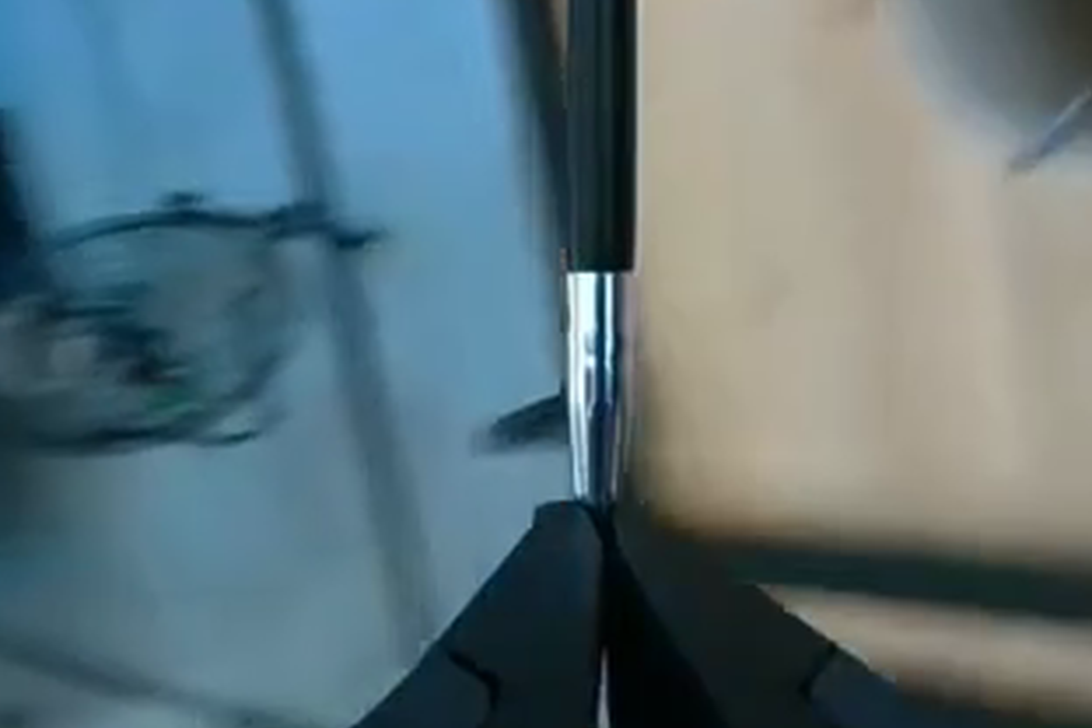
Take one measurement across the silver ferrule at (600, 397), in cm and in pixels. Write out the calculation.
True size: about 2.1 cm
Opposite edges: (600, 274), (600, 505)
Apparent size = 505 - 274 = 231 px
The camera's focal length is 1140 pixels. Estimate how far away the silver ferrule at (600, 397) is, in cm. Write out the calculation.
Distance = focal length * true size / apparent size = 1140 * 2.1 / 231 = 10.4 cm
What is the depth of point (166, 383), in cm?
197.6
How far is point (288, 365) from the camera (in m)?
2.126
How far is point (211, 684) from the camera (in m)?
2.681
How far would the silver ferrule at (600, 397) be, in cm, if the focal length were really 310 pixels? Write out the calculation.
Distance = focal length * true size / apparent size = 310 * 2.1 / 231 = 2.8 cm
